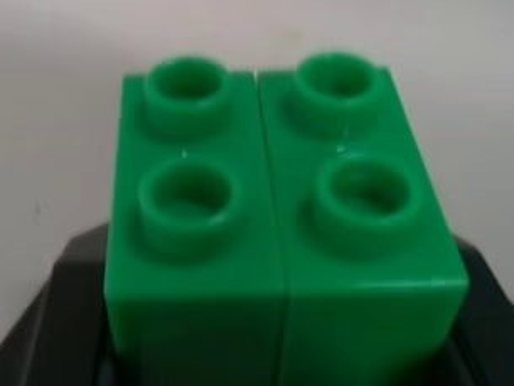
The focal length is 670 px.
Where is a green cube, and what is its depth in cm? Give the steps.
Position in the image: (194, 265)
Edges: (110, 230), (275, 226)
Size in pixels = √((275 − 110)² + (230 − 226)²) = 165 px
True size ≈ 1.7 cm
Depth = focal length × true size / size in pixels = 670 × 1.7 / 165 = 6.9 cm
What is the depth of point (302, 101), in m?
0.077
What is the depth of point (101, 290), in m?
0.076
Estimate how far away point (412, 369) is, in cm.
7.0
